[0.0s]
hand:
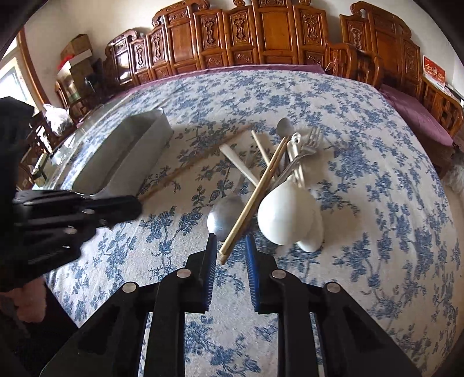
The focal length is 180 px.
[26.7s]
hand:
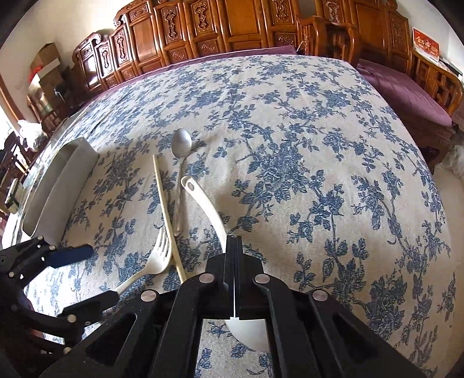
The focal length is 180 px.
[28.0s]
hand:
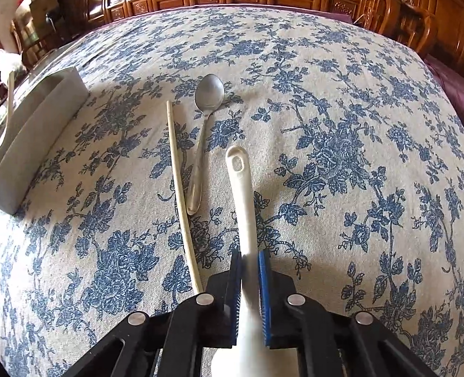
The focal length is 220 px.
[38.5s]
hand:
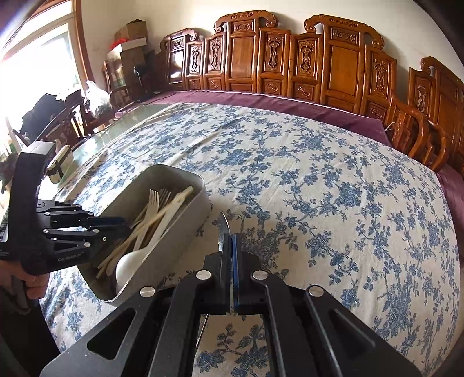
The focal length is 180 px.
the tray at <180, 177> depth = 26.9 centimetres.
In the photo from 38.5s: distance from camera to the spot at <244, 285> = 7.5 centimetres.
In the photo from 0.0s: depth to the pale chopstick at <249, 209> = 18.4 centimetres.
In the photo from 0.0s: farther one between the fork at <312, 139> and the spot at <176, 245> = The fork at <312, 139>.
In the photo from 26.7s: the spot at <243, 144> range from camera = 21.7 centimetres.
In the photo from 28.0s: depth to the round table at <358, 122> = 17.8 centimetres.
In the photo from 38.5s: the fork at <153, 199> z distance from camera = 25.1 centimetres.
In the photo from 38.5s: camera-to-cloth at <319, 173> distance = 30.1 centimetres.
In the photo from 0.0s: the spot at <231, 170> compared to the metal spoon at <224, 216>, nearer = The metal spoon at <224, 216>.
